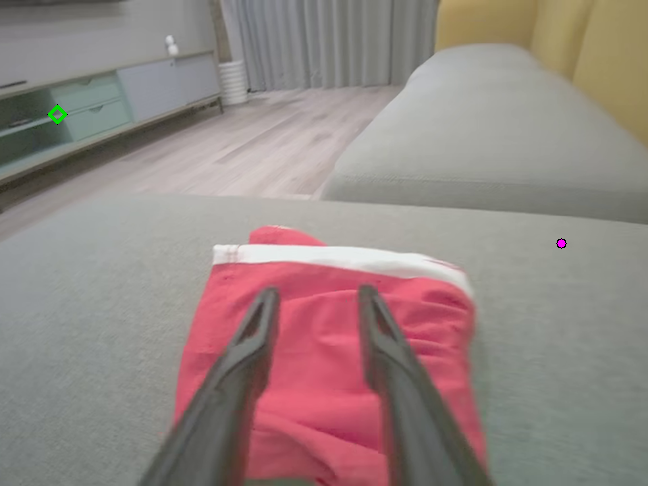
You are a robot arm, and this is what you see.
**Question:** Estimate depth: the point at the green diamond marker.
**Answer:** Roughly 1869 millimetres.

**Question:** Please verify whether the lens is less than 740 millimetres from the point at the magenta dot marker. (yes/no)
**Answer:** yes

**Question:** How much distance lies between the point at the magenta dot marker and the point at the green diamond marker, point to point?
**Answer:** I'd say 2454 millimetres.

